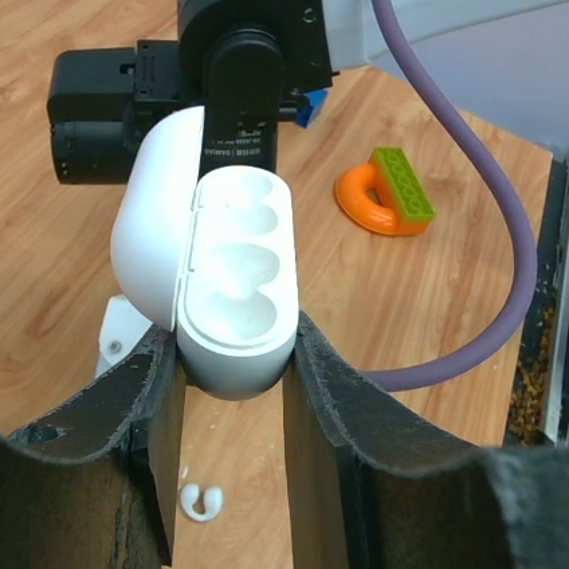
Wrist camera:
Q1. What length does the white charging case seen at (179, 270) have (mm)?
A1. around 63 mm

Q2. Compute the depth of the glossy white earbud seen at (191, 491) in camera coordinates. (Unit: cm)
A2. around 38.3 cm

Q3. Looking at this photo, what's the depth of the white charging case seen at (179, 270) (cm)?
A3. around 10.4 cm

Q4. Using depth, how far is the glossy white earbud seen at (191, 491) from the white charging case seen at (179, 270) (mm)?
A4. around 321 mm

